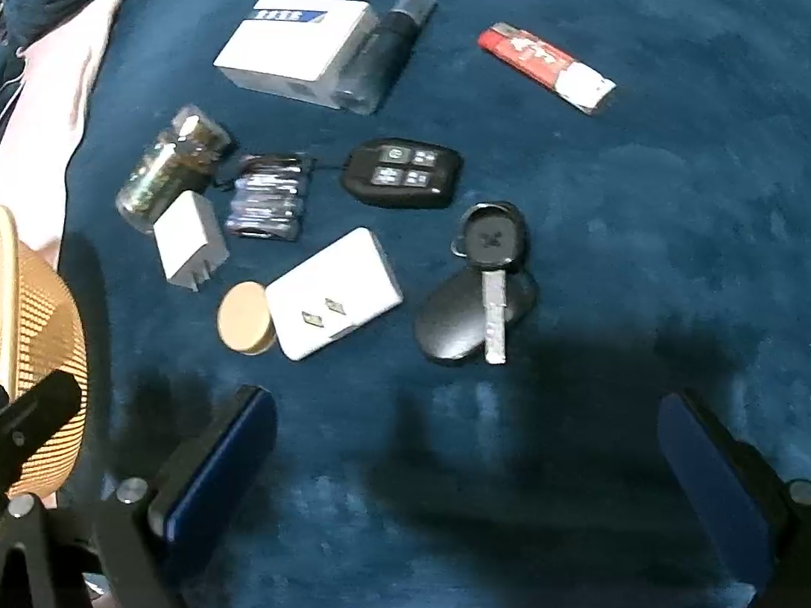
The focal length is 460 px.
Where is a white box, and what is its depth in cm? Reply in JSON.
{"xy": [346, 284], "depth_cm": 21.2}
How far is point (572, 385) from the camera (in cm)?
18.3
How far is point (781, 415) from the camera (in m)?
0.15
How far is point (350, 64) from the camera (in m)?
0.24
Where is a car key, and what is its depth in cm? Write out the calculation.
Position in the image: (490, 230)
Opposite edges: (493, 203), (493, 363)
Apparent size = 363 − 203 = 160 px
Real size ≈ 7.1 cm
Depth = focal length × real size ÷ apparent size = 460 × 7.1 ÷ 160 = 20.4 cm
